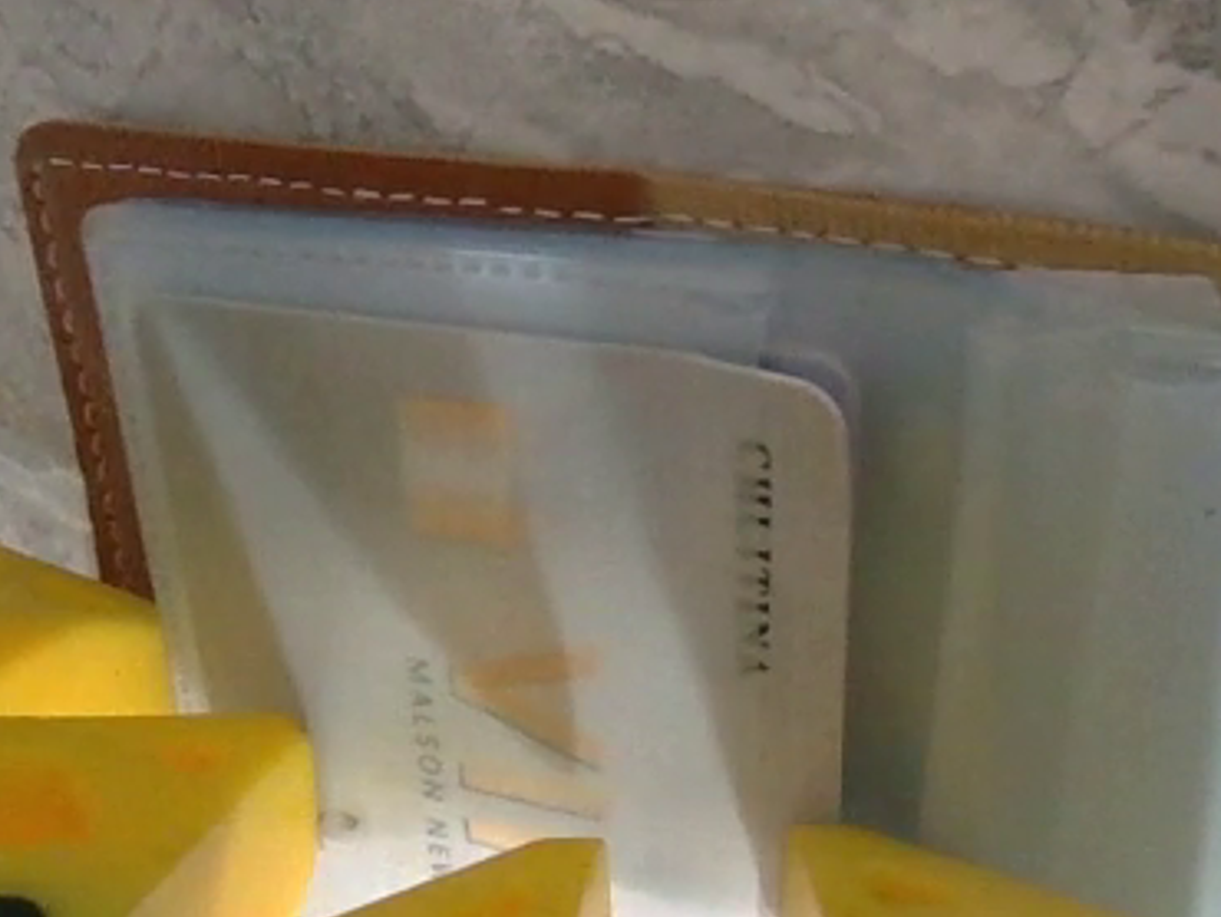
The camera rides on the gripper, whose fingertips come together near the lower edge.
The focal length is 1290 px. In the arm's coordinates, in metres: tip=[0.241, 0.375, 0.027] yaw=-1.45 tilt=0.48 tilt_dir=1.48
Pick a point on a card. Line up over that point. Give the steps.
Card: at (582, 569)
Going straight down, the gripper lands at: (717, 869)
Offset right in the image ≈ -0.010 m
Offset up in the image ≈ 0.023 m
Image right, in the arm's axes = (cos(yaw), sin(yaw)) = (cos(-1.45), sin(-1.45)) = (0.121, -0.993)
Image up, in the arm's axes = (-sin(yaw), cos(yaw)) = (0.993, 0.121)
Move = offset right * image right + offset up * image up = -0.010 * (0.121, -0.993) + 0.023 * (0.993, 0.121) = (0.022, 0.013) m
New position = tip + move = (0.241, 0.375) + (0.022, 0.013) = (0.263, 0.388) m
Length of the move = sqrt(0.022^2 + 0.013^2) = 0.026 m
Already lined up (within 0.02 m)? 0.026 >= 0.02, so no
